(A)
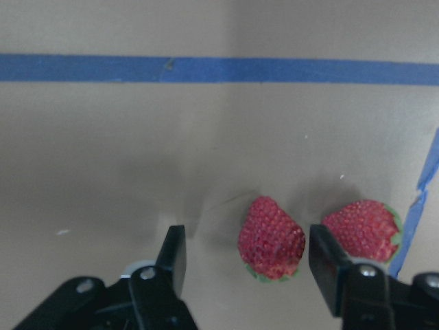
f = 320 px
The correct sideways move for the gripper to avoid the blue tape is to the right.
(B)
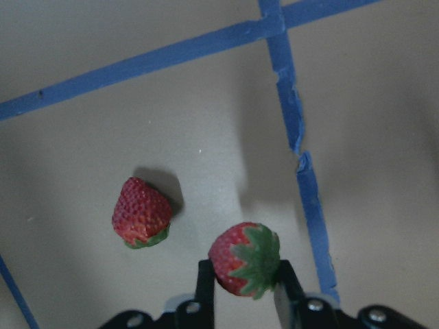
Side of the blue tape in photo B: right.
